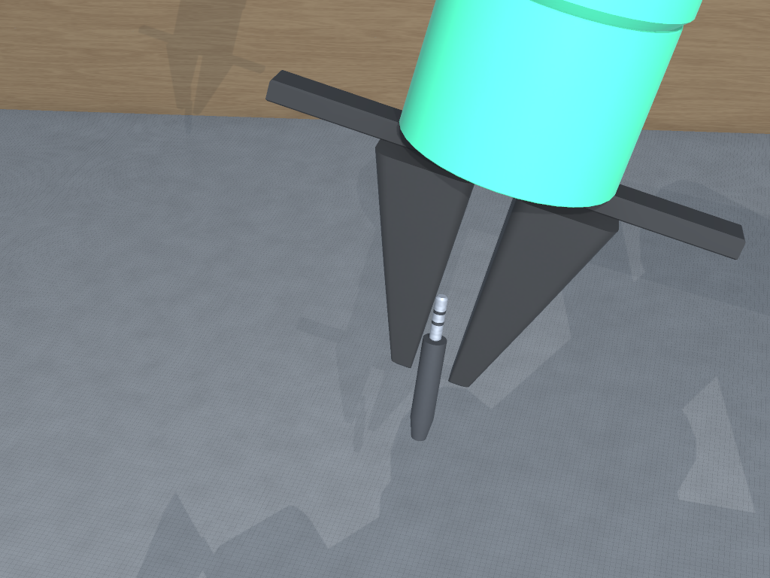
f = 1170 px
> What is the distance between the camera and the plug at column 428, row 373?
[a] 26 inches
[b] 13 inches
b
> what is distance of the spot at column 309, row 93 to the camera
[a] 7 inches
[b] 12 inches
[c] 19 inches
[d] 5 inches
b
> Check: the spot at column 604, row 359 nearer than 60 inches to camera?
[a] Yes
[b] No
b
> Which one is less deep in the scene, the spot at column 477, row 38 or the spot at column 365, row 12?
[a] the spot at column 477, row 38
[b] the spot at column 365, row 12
a
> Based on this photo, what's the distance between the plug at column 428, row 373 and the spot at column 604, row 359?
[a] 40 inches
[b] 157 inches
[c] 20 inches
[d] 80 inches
d
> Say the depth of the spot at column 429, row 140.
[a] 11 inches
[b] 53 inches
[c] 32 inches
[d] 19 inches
a
